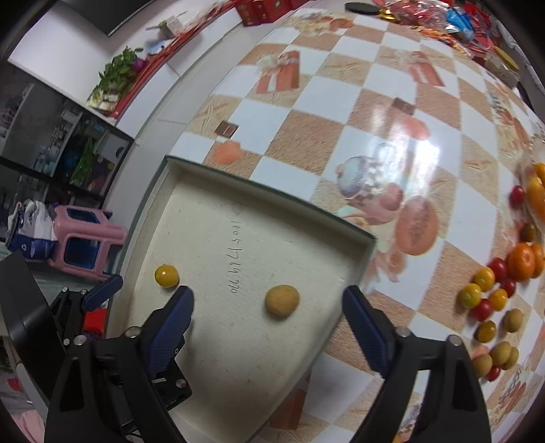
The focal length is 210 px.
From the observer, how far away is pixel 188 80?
1.161 meters

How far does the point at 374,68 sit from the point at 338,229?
0.225 metres

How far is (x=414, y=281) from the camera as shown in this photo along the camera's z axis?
137 mm

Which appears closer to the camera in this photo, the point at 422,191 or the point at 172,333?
the point at 172,333

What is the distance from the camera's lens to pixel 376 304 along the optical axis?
14.5 cm

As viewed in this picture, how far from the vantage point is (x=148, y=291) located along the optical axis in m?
0.207

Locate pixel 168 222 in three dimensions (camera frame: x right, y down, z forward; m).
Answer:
(-0.109, -0.011, 0.212)

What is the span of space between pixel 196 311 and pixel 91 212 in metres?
1.281

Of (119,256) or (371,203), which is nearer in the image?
(371,203)

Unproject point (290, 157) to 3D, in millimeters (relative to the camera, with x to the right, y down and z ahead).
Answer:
(21, -71, 190)

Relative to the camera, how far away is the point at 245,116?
21.3 cm

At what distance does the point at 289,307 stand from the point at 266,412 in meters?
0.121

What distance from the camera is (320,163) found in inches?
7.08

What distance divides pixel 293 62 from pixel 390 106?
0.142 m

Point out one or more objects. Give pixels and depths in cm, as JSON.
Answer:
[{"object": "dull tan round fruit", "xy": [282, 301], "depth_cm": 14.2}, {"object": "yellow cherry tomato", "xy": [166, 276], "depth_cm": 18.1}, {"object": "shallow cream box lid", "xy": [211, 190], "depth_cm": 20.1}]

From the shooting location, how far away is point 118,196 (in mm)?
1129

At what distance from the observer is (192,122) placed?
0.232 metres

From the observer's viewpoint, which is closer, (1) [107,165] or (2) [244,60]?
(2) [244,60]
